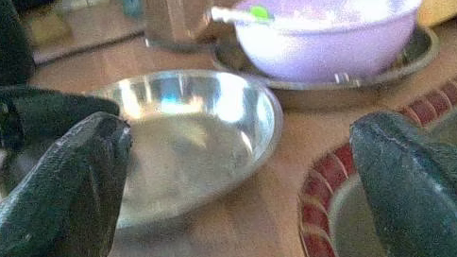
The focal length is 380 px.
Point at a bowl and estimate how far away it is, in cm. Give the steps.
Pixel: (363, 42)
Opposite edges: (236, 32), (412, 32)
Size in pixels = 412 - 236 = 176 px
Physical size ≈ 12.4 cm
Distance = focal length · physical size / size in pixels = 380 · 12.4 / 176 = 26.8 cm
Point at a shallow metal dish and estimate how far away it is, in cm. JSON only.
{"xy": [206, 126], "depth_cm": 26.4}
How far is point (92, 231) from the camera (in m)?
0.072
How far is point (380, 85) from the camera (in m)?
0.257
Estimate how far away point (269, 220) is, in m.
0.190
